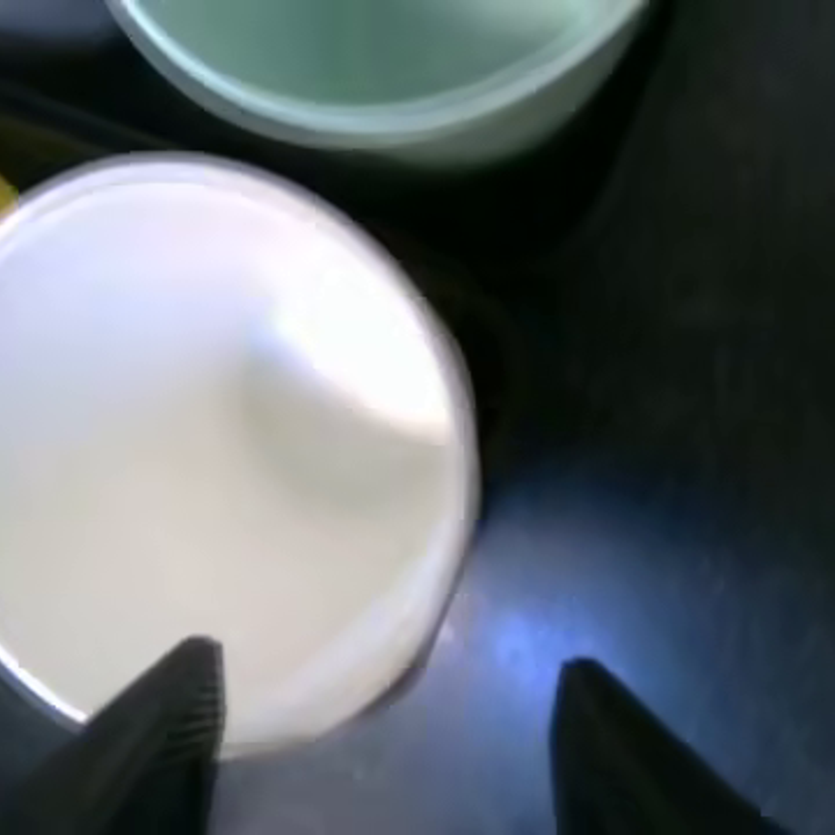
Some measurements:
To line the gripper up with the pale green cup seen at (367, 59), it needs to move 6 mm to the left.
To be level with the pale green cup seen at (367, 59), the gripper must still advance 108 mm.
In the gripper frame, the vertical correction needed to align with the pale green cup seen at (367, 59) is 69 mm up.
